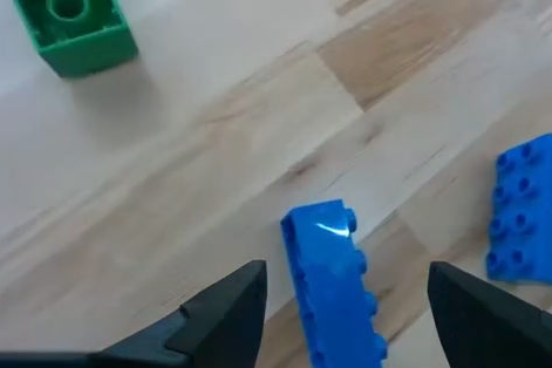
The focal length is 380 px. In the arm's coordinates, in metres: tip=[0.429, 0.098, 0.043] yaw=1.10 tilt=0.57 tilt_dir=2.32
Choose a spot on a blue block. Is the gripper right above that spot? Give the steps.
Blue block: at (334, 295)
Where the gripper would land: (335, 281)
Error right in the image ~ 0.000 m
Error up in the image ~ -0.004 m
Image right, in the arm's axes = (cos(yaw), sin(yaw)) = (cos(1.10), sin(1.10)) = (0.454, 0.891)
Image up, in the arm's axes = (-sin(yaw), cos(yaw)) = (-0.891, 0.454)
Move = error right * image right + error up * image up = 0.000 * (0.454, 0.891) + (-0.004) * (-0.891, 0.454) = (0.004, -0.002) m
New position = tip + move = (0.429, 0.098) + (0.004, -0.002) = (0.433, 0.096) m
Length of the move = sqrt(0.004**2 + (-0.002)**2) = 0.004 m
Lined up (within 0.02 m)? 0.004 < 0.02, so yes
